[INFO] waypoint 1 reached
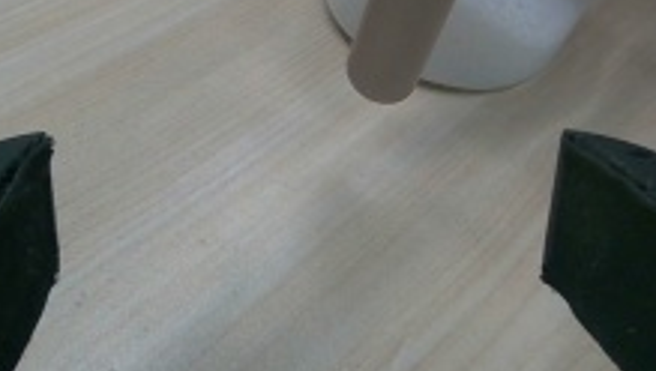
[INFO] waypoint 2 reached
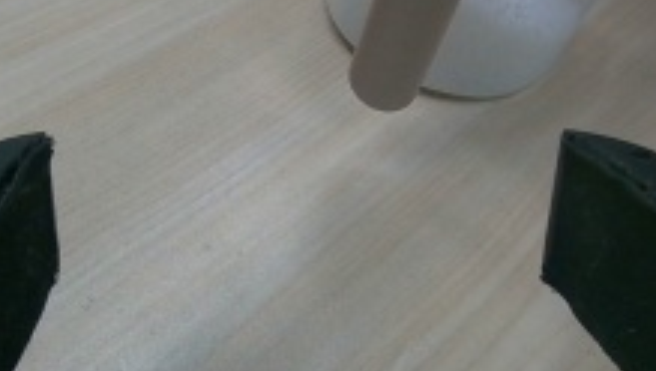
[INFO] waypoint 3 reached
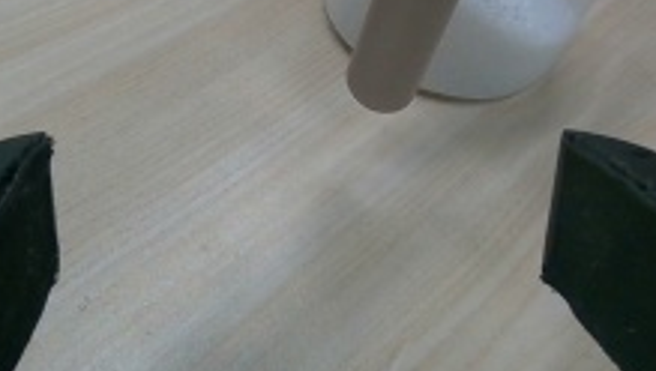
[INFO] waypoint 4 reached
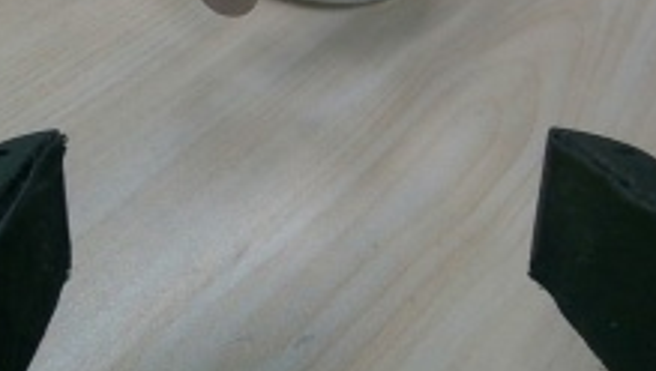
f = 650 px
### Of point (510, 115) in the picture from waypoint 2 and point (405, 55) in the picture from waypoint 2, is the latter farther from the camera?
no

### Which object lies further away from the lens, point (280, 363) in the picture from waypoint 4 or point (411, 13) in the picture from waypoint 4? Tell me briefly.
Point (411, 13) in the picture from waypoint 4, it's more distant.

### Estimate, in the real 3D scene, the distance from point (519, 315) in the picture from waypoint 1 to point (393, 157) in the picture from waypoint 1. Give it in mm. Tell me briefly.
Roughly 50mm in a straight line.

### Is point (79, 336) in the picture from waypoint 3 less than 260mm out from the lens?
yes

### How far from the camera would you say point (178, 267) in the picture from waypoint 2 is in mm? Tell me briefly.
Somewhere near 151mm.

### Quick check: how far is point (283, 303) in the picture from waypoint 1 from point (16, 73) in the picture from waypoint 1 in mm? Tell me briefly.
Straight line: 97mm.

